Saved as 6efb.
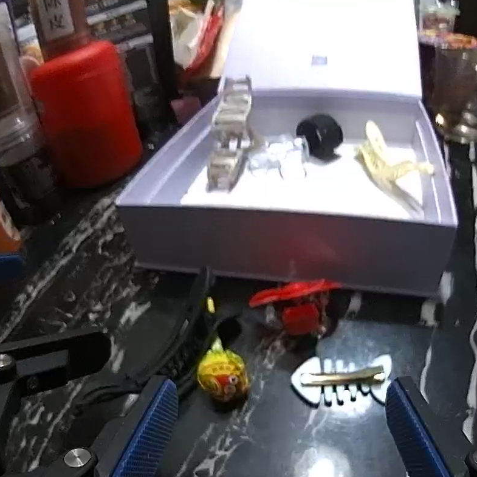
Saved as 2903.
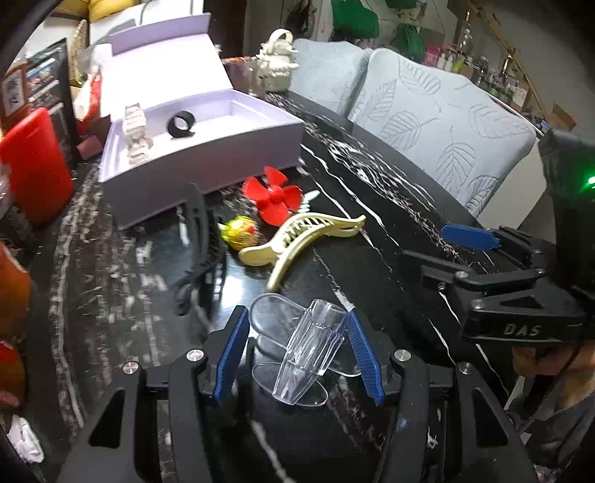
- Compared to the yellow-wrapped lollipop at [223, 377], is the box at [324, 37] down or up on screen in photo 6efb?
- up
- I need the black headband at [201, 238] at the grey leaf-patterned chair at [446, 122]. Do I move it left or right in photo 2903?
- right
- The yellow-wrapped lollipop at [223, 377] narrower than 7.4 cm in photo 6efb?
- yep
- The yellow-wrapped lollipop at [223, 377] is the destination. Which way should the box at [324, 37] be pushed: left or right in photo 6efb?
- left
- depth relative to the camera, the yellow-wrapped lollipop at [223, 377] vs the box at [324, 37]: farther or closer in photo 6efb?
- closer
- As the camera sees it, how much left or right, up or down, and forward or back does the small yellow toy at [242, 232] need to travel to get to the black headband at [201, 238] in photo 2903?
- left 3.0 cm; down 0.4 cm; back 0.5 cm
